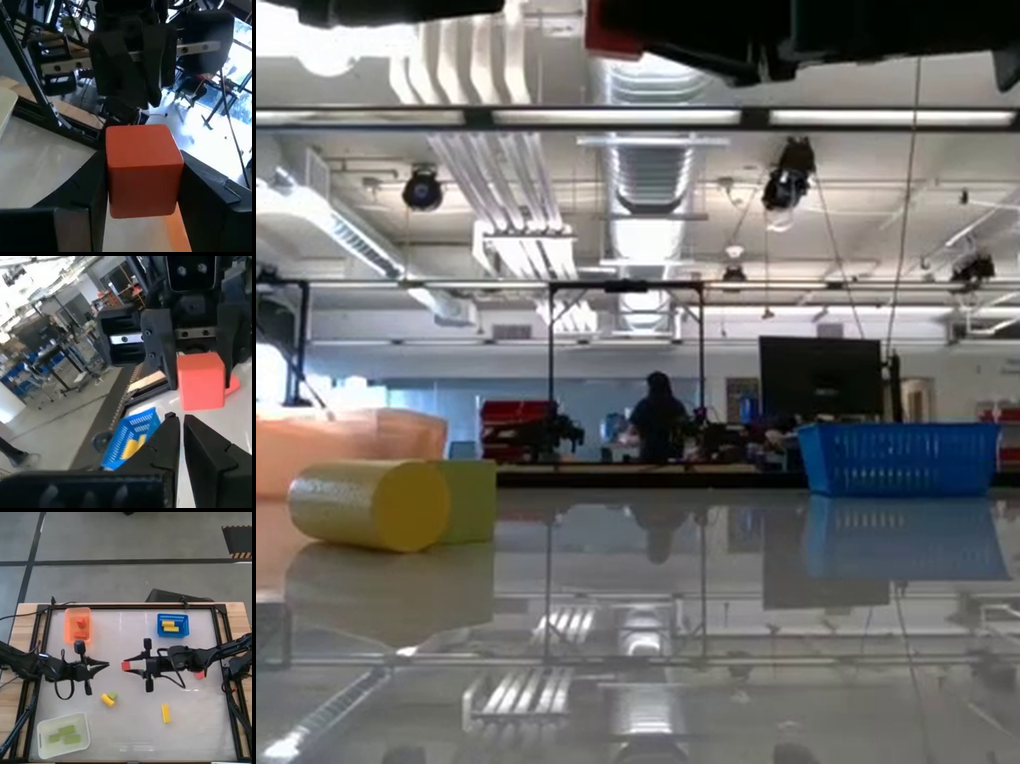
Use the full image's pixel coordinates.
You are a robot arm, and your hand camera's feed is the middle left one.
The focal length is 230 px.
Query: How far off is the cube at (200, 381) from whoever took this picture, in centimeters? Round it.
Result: The cube at (200, 381) sits about 15 cm away.
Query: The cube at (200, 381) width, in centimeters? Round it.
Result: My estimate is 3 cm.
